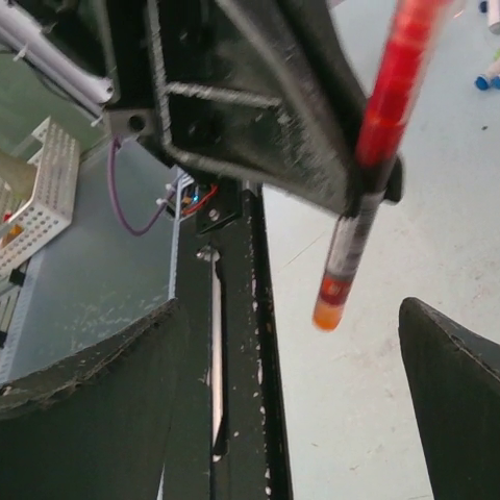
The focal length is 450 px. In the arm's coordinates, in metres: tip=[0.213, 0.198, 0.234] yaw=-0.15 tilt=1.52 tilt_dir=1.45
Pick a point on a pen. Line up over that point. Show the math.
Pen: pixel (393, 117)
Going straight down, the gripper lands at: (468, 440)
Gap right in the picture ≈ 0.056 m, after correcting for the viewing angle (in raw pixels, the point is left of the landing spot)
Gap up in the picture ≈ 0.007 m
Picture right, in the arm's axes = (cos(yaw), sin(yaw)) = (cos(-0.15), sin(-0.15)) = (0.989, -0.149)
Picture up, in the arm's axes = (-sin(yaw), cos(yaw)) = (0.149, 0.989)
Move = gap right · picture right + gap up · picture up = 0.056 · (0.989, -0.149) + 0.007 · (0.149, 0.989) = (0.056, -0.001) m
Goal = tip + move = (0.213, 0.198) + (0.056, -0.001) = (0.269, 0.197) m
Distance to move = √(0.056² + (-0.001)²) = 0.056 m
Already lined up (within 0.02 m)? 0.056 ≥ 0.02, so no
